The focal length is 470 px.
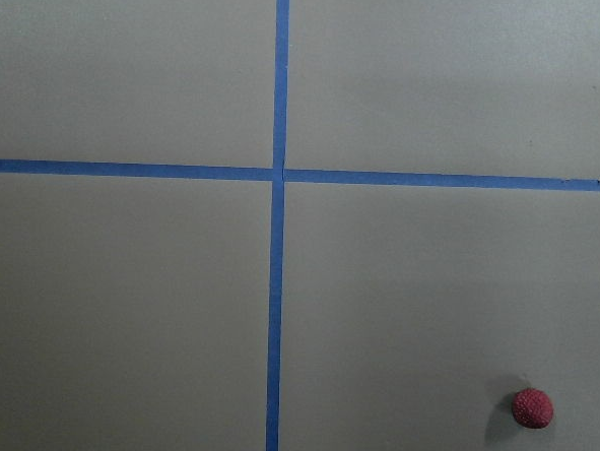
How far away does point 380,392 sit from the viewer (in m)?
0.375

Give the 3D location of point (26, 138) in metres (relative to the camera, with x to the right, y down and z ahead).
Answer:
(-0.204, -0.065, 0.355)

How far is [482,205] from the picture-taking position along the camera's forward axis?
1.245 ft

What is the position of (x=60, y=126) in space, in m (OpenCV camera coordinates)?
(-0.180, -0.074, 0.356)

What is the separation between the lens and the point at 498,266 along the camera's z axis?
1.251 feet

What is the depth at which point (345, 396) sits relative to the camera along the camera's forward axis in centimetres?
37.4

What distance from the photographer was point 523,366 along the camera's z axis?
0.384m

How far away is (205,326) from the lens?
1.199ft

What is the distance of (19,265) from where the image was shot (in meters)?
0.356

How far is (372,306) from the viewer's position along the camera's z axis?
374mm

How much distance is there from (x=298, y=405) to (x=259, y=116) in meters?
0.228

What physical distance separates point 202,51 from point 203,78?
2.1 cm

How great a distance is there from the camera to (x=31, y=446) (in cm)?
35.8

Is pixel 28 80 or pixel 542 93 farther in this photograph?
pixel 542 93

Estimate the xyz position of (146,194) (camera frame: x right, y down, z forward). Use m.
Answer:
(-0.117, -0.024, 0.361)

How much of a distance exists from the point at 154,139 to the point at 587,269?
1.193 ft

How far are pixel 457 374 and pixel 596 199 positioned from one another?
0.605 feet

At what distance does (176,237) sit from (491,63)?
0.286 meters

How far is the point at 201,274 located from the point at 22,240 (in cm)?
13.5
